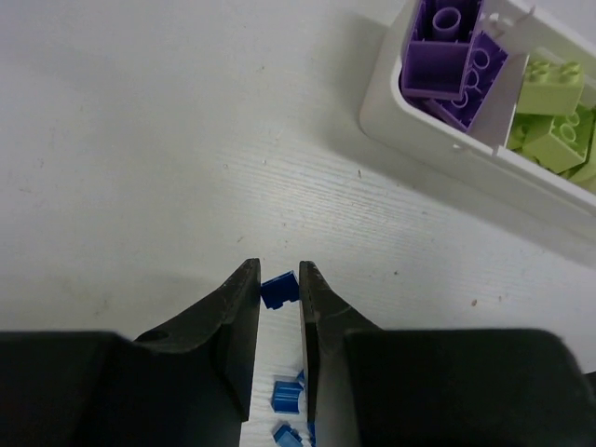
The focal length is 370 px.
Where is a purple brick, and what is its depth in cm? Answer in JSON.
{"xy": [445, 28], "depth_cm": 19.2}
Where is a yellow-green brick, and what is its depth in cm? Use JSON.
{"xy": [553, 88], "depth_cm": 21.9}
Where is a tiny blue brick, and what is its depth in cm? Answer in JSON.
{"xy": [282, 289], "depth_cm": 14.1}
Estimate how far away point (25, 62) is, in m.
0.193
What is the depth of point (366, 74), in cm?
25.1
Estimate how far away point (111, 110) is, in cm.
20.4
